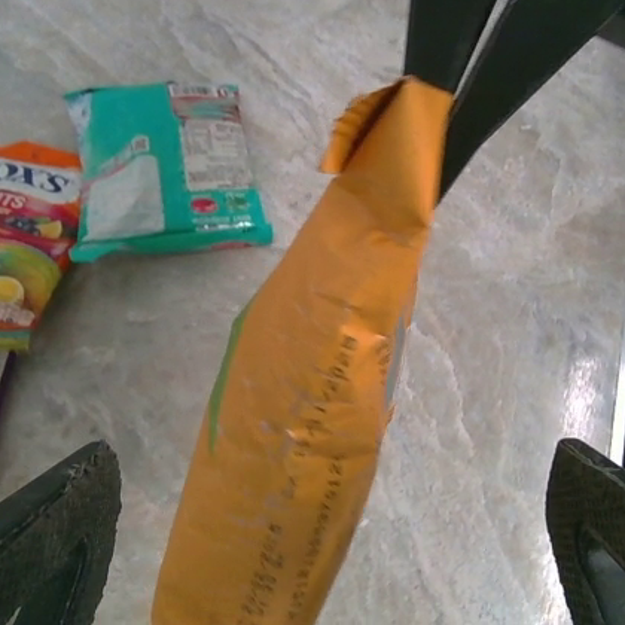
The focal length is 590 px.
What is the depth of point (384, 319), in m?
0.10
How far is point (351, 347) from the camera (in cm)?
9.7
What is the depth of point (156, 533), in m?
0.35
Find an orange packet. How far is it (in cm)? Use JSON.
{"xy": [283, 466], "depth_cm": 10.4}
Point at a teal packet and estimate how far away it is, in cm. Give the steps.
Pixel: (164, 149)
Opposite edges: (84, 175), (247, 160)
Apparent size = √((247 - 84)² + (175 - 160)²) = 164 px
Physical size ≈ 12.0 cm
Distance = focal length · physical size / apparent size = 590 · 12.0 / 164 = 43.2 cm
